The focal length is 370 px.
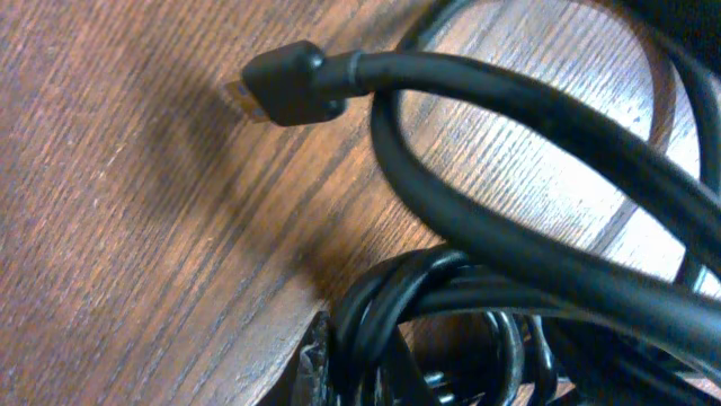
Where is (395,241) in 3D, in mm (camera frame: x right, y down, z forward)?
(11, 12, 111)

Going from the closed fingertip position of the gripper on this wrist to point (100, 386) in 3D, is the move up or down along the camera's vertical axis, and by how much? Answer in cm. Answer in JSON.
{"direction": "down", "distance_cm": 2.1}

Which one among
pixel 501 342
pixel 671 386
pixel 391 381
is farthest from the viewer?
pixel 501 342

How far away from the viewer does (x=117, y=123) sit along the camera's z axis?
0.319 feet

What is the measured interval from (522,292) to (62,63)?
0.125 metres

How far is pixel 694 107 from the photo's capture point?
114mm

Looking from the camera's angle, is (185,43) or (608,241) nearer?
(185,43)

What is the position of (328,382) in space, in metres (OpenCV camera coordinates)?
(-0.006, 0.035, 0.071)

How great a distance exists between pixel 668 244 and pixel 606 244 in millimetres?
23

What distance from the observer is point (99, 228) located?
0.101m

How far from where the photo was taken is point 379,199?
0.109 metres

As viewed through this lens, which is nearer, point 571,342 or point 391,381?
point 391,381

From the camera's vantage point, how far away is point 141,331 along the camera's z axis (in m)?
0.108

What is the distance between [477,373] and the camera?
0.384ft

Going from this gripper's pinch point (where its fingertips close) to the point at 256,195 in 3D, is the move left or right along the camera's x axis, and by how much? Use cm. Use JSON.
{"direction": "left", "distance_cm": 2.9}

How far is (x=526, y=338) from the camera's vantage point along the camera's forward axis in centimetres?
11.3

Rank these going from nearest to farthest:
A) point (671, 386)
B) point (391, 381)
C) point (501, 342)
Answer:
1. point (391, 381)
2. point (671, 386)
3. point (501, 342)

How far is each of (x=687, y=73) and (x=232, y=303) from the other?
0.155 metres

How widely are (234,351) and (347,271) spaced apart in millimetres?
43

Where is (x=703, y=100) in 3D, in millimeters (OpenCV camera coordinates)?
(105, -32, 111)

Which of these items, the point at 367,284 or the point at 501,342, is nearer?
the point at 367,284

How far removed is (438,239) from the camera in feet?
0.364

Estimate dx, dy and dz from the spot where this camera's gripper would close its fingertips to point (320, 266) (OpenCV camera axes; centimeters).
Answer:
(-1.1, -1.5, 1.5)

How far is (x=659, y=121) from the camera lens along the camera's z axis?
11.5 cm

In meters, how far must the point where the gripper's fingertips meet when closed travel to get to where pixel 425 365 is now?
0.035

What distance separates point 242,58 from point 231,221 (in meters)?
0.045

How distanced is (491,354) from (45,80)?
148mm
